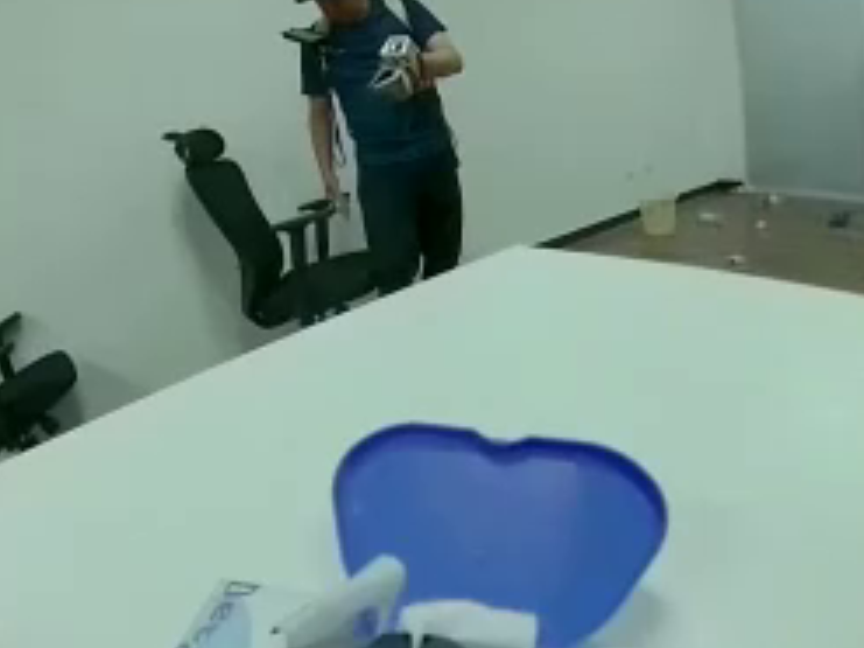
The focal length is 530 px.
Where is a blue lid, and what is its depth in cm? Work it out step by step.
Position in the image: (554, 530)
Edge pixels: (337, 470), (643, 572)
Size in pixels = √((643 − 337)² + (572 − 470)²) = 323 px
Physical size ≈ 9.9 cm
Distance = focal length × physical size / size in pixels = 530 × 9.9 / 323 = 16.2 cm
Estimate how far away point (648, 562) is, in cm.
13.8
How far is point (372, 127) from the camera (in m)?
1.560
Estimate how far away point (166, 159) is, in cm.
196.9
